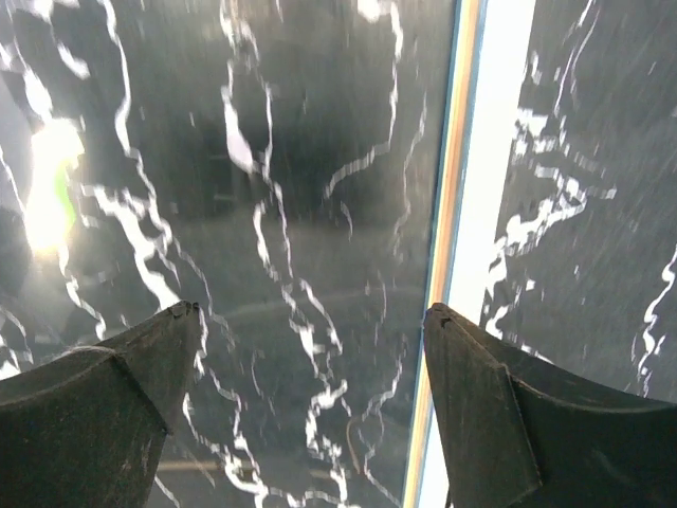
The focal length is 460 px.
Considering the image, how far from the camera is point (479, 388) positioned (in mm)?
95

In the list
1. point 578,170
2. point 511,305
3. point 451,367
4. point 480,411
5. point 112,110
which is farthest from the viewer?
point 511,305

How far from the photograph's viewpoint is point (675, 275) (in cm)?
22.0

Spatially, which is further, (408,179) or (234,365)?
(234,365)

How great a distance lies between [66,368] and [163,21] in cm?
12.8

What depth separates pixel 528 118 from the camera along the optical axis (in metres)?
0.183

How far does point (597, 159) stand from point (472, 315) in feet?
0.288

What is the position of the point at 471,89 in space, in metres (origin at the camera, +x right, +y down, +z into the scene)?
(0.051, -0.063, 0.177)

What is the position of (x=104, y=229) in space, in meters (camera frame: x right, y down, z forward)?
(-0.100, -0.011, 0.194)

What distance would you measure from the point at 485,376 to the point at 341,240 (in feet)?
0.386

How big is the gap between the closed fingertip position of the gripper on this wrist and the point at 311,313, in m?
0.070

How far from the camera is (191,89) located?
0.563 ft

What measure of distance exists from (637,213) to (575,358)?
0.265ft

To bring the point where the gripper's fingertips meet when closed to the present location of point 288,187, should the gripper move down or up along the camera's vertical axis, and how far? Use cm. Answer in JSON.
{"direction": "up", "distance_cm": 4.7}

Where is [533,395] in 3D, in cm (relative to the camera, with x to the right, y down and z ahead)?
(3.1, 2.2, 7.3)

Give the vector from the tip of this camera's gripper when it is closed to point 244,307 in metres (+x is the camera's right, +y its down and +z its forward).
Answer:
(-0.034, 0.006, 0.065)

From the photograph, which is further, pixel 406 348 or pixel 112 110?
pixel 406 348

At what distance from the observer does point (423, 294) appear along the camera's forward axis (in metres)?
0.217

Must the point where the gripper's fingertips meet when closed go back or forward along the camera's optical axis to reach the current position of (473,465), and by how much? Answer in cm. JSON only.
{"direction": "back", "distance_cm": 4.9}

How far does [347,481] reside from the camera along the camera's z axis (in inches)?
10.67

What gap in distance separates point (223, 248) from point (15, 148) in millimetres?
89

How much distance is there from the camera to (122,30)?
161 mm

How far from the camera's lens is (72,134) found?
6.92 inches

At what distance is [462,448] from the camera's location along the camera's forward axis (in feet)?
0.350

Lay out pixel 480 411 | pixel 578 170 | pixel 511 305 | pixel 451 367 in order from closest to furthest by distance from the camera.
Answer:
pixel 480 411 → pixel 451 367 → pixel 578 170 → pixel 511 305

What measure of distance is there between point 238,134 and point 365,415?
6.31 inches

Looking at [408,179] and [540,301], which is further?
[540,301]
